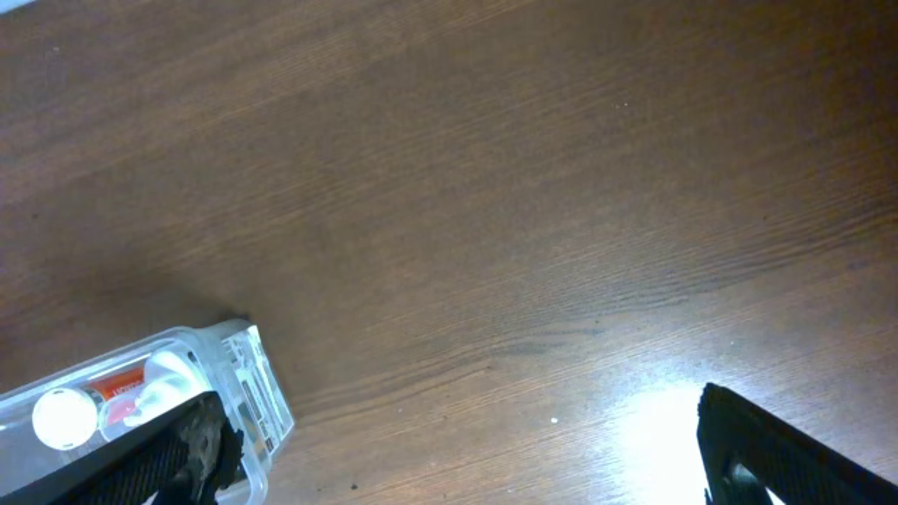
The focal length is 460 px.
Looking at the image, how far left or right of the fingertips is the white cap? I need it in inches. -> left by 8.3 in
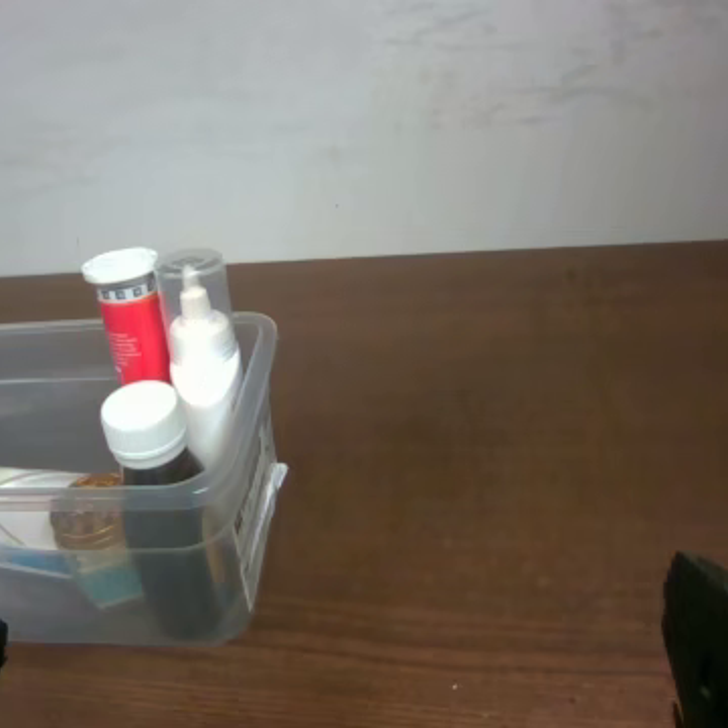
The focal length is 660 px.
Looking at the image, how far left or right of the fingertips is the dark bottle at pixel (174, 559)? I need it in inches. -> left by 2.0 in
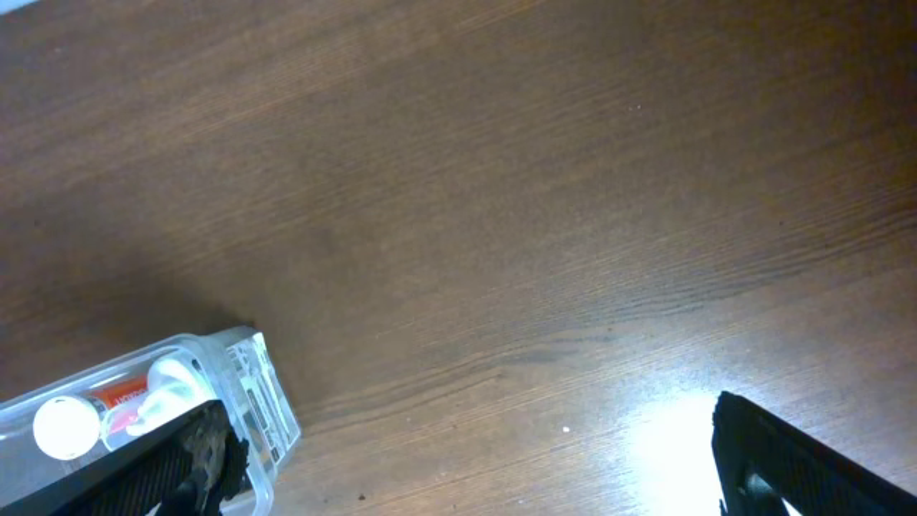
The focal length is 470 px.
Looking at the image, how far left or right of the fingertips is the white cap? I need it in inches. -> left by 8.3 in
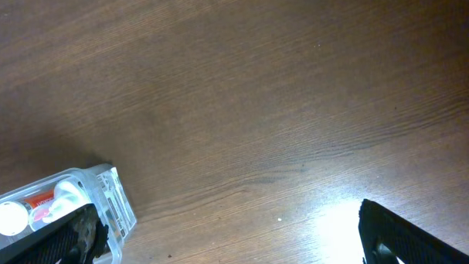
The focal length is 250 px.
Looking at the image, how far left or right of the fingertips is the white cap? I need it in inches. -> left by 8.3 in
